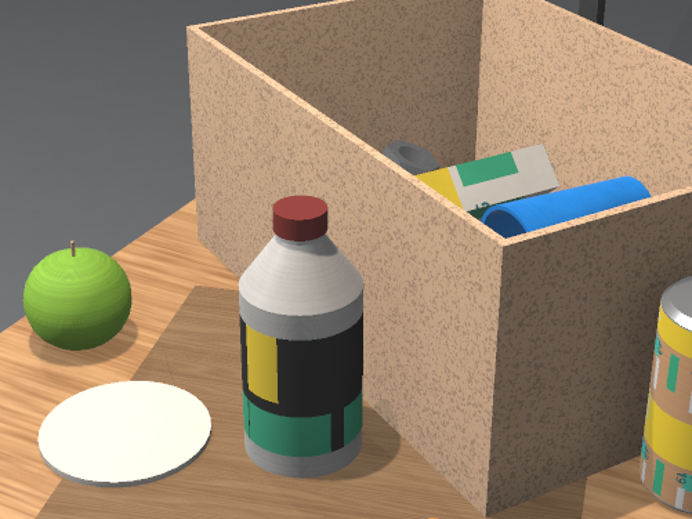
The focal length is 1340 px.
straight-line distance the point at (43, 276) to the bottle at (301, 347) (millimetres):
218
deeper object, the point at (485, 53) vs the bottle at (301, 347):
point at (485, 53)
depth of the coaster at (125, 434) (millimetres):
805
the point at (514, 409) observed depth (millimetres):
718
